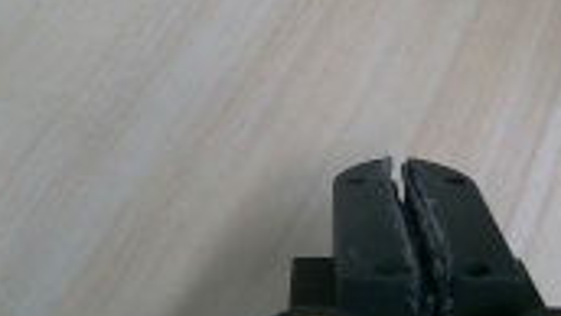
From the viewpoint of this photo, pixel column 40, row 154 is 12.3 centimetres away.
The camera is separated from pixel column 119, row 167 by 12.4 centimetres.
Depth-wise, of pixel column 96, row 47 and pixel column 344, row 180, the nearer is pixel column 344, row 180.
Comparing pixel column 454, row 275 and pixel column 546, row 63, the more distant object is pixel column 546, row 63.
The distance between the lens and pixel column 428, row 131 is 12.9 centimetres.
